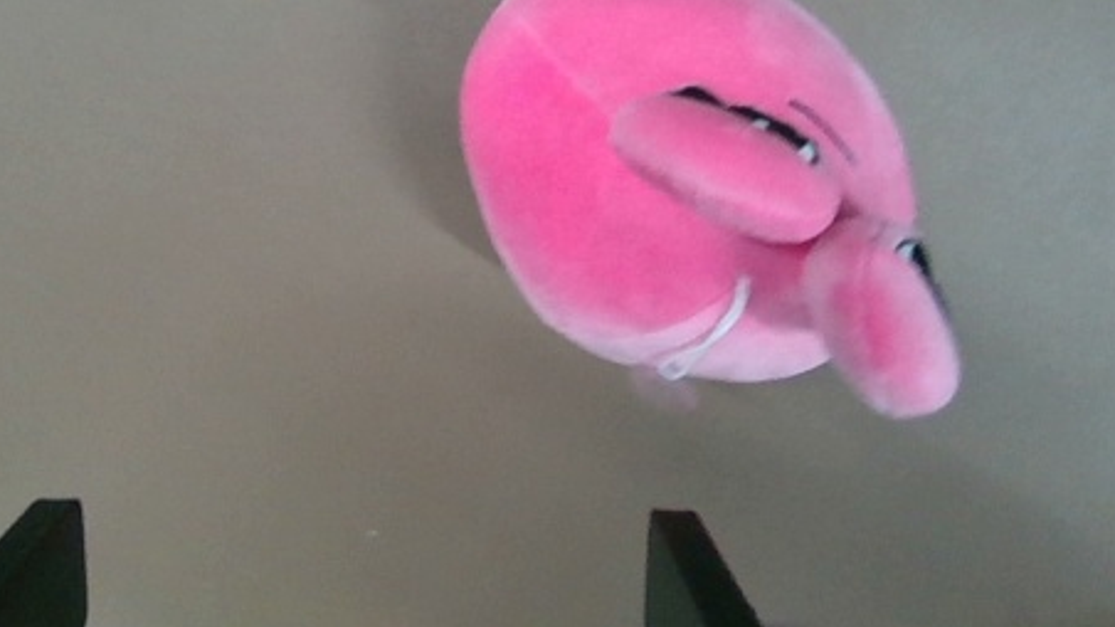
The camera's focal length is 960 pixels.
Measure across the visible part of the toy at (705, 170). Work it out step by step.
Real span: about 17.0 cm
Edges: (462, 131), (913, 204)
Span in pixels = sqrt((913 - 462)^2 + (204 - 131)^2) = 457 px
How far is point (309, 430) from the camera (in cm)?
48.7
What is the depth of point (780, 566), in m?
0.478
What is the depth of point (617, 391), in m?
0.462
